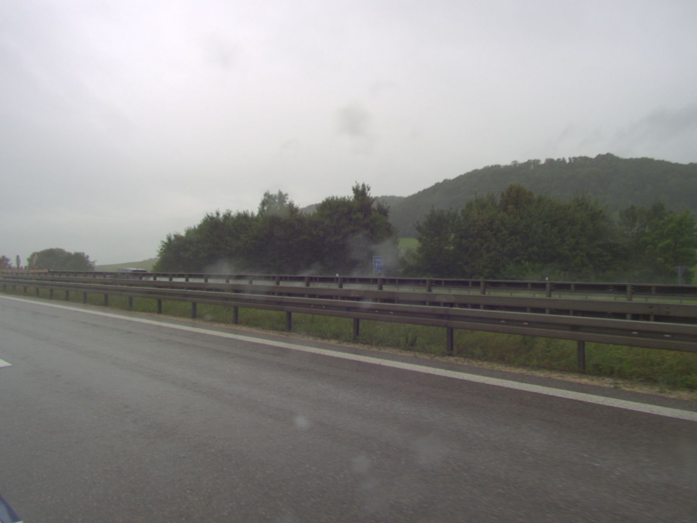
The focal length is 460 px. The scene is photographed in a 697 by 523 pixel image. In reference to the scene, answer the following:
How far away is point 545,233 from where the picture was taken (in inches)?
1983

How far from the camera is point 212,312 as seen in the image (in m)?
12.9

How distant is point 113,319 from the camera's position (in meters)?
12.3

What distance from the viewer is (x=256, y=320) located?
462 inches

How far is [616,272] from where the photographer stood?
166ft

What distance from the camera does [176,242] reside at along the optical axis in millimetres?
71572

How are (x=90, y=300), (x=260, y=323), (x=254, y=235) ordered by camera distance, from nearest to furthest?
(x=260, y=323), (x=90, y=300), (x=254, y=235)

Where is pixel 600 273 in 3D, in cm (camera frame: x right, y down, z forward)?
(2767, 130, 5131)

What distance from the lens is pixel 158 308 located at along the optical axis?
49.9 feet

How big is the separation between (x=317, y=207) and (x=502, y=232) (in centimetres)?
2367

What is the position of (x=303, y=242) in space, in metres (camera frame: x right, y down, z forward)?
(-5.76, -2.36, 58.55)

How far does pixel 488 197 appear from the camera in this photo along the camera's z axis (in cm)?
5612

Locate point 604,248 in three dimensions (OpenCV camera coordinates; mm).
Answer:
(27903, -1342, 50955)

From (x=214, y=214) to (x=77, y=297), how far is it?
52.7 m

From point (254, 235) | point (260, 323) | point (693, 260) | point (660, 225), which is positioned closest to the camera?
point (260, 323)

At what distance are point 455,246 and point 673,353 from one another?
4953 centimetres

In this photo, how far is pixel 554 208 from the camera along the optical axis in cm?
5311

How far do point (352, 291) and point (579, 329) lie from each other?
4.11 metres

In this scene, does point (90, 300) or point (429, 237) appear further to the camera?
point (429, 237)

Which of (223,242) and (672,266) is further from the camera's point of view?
(223,242)

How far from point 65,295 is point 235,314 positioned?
36.5 feet

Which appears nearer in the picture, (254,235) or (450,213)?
(450,213)

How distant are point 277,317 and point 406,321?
444 centimetres
